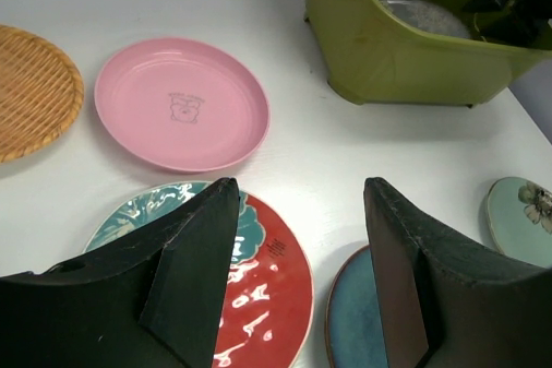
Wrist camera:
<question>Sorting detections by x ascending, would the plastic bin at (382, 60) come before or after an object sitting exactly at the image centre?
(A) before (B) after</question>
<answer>B</answer>
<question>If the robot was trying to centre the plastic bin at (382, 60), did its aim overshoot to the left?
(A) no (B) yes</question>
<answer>B</answer>
